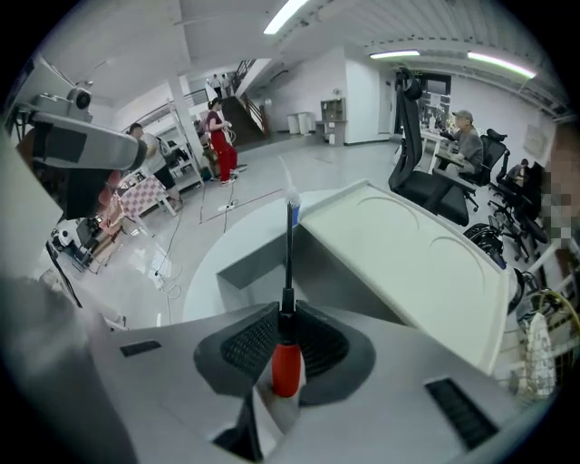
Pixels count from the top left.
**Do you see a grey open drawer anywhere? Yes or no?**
Yes

